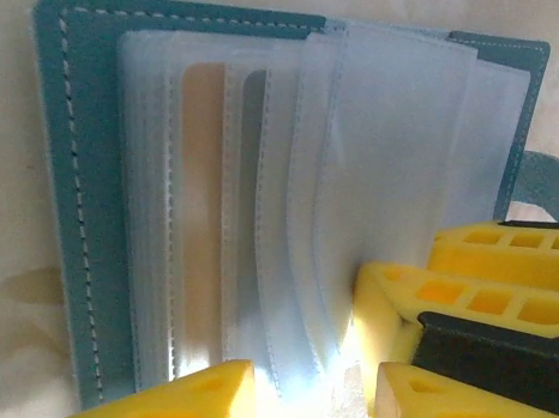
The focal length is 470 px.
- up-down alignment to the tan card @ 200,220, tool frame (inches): 1.1 up
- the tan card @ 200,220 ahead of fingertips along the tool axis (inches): 0.6
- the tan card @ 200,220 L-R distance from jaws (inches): 0.9 to the left
